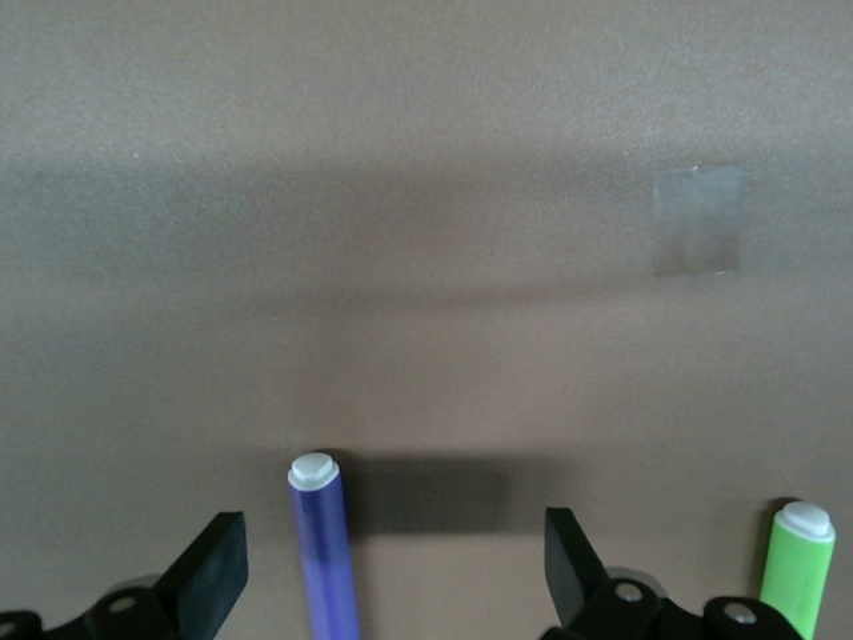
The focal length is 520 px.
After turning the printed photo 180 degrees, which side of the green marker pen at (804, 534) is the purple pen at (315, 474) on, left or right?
right
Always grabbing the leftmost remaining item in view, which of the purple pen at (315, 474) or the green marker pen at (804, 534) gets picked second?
the green marker pen
